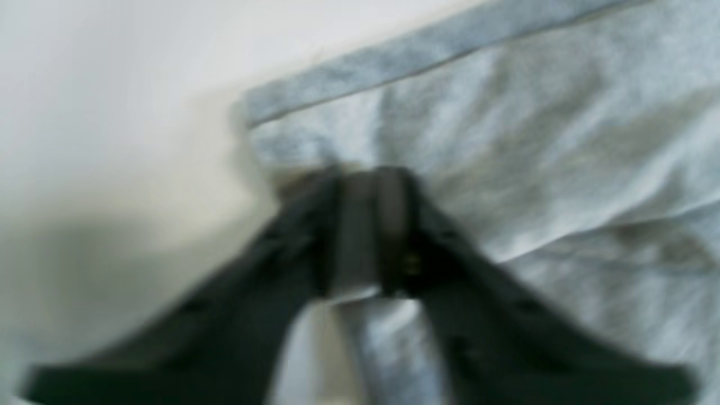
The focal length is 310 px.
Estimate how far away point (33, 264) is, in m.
0.164
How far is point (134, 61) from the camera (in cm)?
14.1
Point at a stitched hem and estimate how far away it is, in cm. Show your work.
Location: (422, 50)
Edge pixels: (435, 23), (447, 61)
Span in the image = √((447 − 435)² + (61 − 23)²) = 40 px
Real span ≈ 1.5 cm
Depth = focal length × real span / span in the image = 310 × 1.5 / 40 = 11.6 cm
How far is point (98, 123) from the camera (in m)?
0.147
